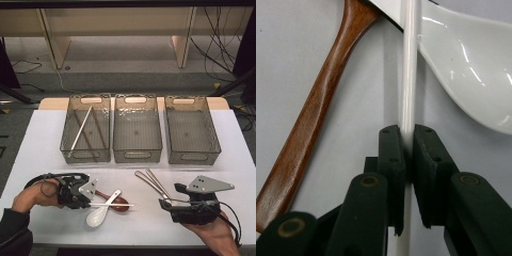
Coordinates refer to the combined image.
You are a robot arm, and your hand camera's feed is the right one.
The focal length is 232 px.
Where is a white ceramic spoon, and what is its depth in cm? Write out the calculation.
Pixel: (501, 80)
Edges: (481, 123), (509, 23)
Span in the image = sqrt((509 - 481)^2 + (123 - 23)^2) = 104 px
Physical span: about 4.3 cm
Distance = focal length * physical span / span in the image = 232 * 4.3 / 104 = 9.6 cm
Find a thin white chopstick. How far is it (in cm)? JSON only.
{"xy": [409, 63], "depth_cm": 8.7}
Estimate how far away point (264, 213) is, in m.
0.113
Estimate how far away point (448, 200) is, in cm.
7.3
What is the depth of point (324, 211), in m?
0.116
